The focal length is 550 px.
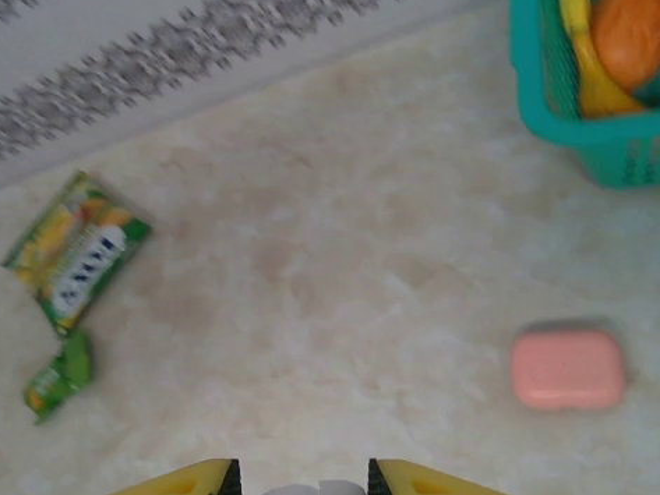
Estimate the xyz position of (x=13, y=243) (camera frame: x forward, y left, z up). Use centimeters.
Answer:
(63.1, 37.6, 0.5)

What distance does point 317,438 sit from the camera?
1.207ft

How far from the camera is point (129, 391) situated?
454 mm

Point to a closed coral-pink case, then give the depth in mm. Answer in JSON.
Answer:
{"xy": [568, 368], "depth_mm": 308}

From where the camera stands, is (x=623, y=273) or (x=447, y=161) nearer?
(x=623, y=273)

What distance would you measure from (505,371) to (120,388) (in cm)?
31.6

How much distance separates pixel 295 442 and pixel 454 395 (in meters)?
0.11

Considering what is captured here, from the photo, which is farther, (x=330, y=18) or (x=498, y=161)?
(x=330, y=18)

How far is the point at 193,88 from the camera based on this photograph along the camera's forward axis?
0.58m

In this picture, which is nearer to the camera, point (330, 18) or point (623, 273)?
point (623, 273)

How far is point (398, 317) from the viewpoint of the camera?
38.8cm

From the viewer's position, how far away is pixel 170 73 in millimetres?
558

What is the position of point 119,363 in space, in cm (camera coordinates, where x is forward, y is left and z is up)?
(47.3, 18.7, -10.3)

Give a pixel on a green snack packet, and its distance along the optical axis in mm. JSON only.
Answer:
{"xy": [81, 253], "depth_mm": 526}

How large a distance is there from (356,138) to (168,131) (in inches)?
9.29

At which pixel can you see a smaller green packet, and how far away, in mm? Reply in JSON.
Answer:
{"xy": [59, 372], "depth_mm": 469}

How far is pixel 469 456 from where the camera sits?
325 mm

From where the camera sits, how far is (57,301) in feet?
1.69

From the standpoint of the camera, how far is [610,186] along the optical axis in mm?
360

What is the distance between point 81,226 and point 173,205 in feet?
0.32
